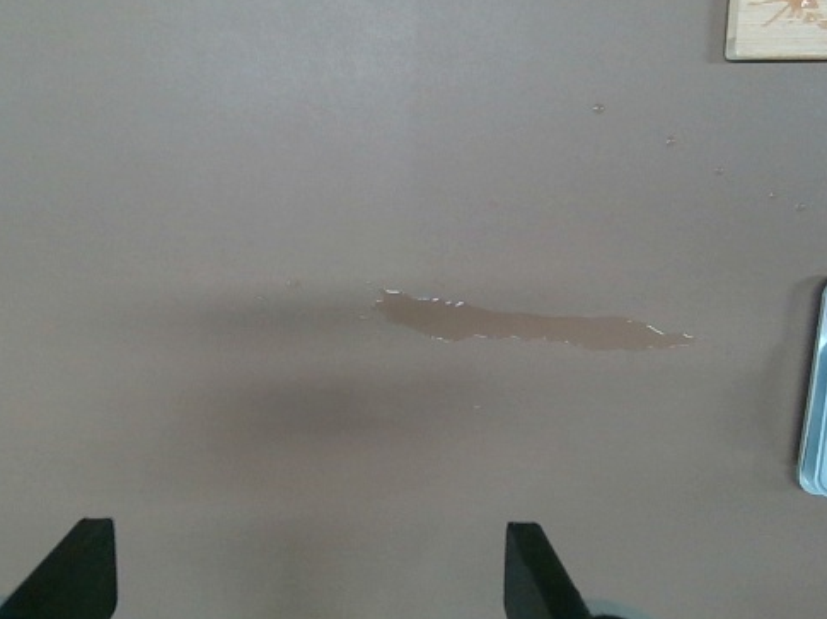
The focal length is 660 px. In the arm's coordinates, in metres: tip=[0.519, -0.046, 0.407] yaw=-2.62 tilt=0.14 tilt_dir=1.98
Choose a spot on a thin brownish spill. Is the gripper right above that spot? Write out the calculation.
Thin brownish spill: at (445, 321)
Spot straight below the gripper: (350, 249)
Offset right in the picture ≈ 0.082 m
Offset up in the picture ≈ -0.066 m
Picture right, in the arm's axes = (cos(yaw), sin(yaw)) = (cos(-2.62), sin(-2.62)) = (-0.867, -0.498)
Picture up, in the arm's axes = (-sin(yaw), cos(yaw)) = (0.498, -0.867)
Move = offset right × picture right + offset up × picture up = 0.082 × (-0.867, -0.498) + (-0.066) × (0.498, -0.867) = (-0.104, 0.016) m
Goal = tip + move = (0.519, -0.046) + (-0.104, 0.016) = (0.415, -0.030) m
Length of the move = √((-0.104)² + 0.016²) = 0.105 m
Lined up (within 0.02 m)? 0.105 ≥ 0.02, so no
